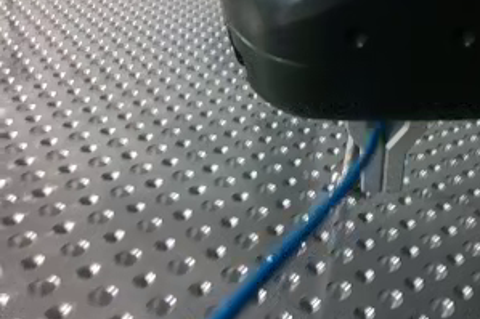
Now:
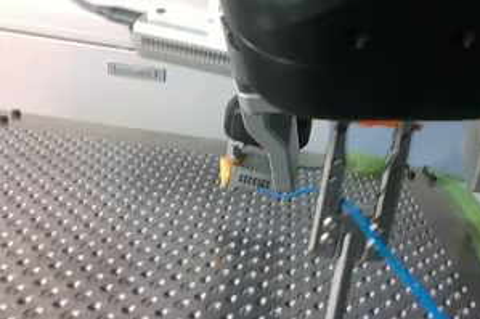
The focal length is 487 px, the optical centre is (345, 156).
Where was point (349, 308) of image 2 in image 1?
hidden
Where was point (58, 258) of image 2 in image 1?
[134, 49]
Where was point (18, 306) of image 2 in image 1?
[98, 73]
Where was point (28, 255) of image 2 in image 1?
[108, 44]
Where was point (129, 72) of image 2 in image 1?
out of view
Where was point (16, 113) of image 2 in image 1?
out of view
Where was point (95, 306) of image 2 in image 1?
[165, 81]
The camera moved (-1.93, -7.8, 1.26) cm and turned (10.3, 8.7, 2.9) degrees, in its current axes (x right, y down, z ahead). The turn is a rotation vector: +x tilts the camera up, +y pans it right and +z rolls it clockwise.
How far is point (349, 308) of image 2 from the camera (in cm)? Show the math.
Match in image 1: hidden, so can't triangulate
Estimated depth ≈ 34.6 cm
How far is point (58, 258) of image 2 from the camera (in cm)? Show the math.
Match in image 1: (134, 49)
Lens distortion: small
Corrected for the turn = (134, 49) rotated by (-10.3, -8.7, -2.9) degrees = (42, 147)
Disparity in y = 147 - 258 = -111 px
Pixels from centre = 147 - 156 = -9 px
Depth = (focal length * move down - pixels from centre * move ahead) / disparity = (487 * (-7.8) - (-9) * 1.26) / (-111) = (-3798.6 - (-11.34)) / (-111) = -3787.26 / (-111) = 34.1 cm
